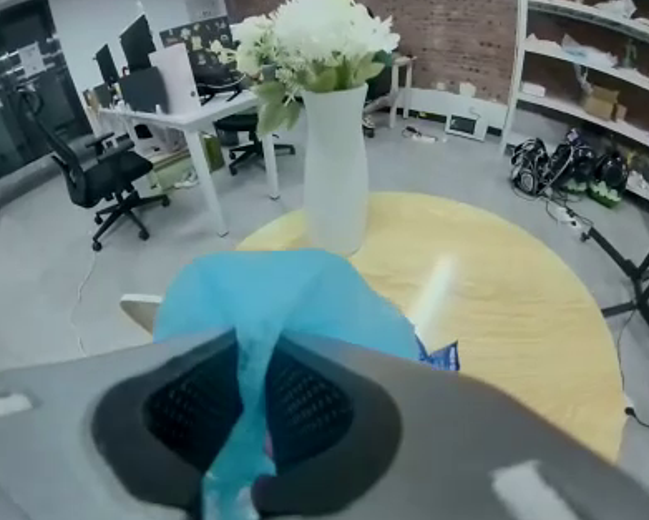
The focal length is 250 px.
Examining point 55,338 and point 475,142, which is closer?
point 55,338

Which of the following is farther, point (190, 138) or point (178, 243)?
point (178, 243)

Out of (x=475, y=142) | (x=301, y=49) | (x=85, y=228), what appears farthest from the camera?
(x=475, y=142)

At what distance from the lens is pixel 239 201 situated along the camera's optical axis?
5.587 feet

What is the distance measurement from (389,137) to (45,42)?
4879 millimetres

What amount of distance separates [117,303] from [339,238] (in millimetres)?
1338

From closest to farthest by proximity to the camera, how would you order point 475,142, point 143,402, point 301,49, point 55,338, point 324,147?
point 143,402
point 301,49
point 324,147
point 55,338
point 475,142

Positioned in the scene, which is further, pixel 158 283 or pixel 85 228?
pixel 85 228

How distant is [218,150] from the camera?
199.4 cm

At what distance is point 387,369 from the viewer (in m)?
0.079

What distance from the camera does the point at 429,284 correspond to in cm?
36.2

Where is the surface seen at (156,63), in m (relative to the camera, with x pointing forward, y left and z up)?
(0.752, 0.736, 0.899)

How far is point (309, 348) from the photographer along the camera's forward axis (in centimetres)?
8.8

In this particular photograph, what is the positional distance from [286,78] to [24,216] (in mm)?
3470

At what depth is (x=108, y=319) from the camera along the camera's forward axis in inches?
39.10

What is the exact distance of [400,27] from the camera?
2291 mm

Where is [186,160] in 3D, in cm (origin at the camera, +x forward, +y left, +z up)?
(182.0, 117.2, 84.6)

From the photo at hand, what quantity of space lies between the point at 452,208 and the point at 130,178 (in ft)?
5.491

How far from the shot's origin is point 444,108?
2.699 m

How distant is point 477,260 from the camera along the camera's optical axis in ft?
1.276

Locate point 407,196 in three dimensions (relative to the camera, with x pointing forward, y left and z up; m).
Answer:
(0.495, -0.167, 0.118)

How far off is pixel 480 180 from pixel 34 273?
3.522m

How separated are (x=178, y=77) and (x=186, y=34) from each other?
233 millimetres
